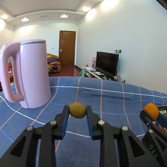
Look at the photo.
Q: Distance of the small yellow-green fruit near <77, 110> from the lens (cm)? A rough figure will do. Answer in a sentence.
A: The distance between the lens and the small yellow-green fruit near <77, 110> is 11 centimeters.
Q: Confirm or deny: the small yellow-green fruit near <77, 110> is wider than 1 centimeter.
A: yes
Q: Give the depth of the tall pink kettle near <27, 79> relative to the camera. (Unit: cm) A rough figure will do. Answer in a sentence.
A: Along the camera's viewing axis, the tall pink kettle near <27, 79> is 19 centimeters out.
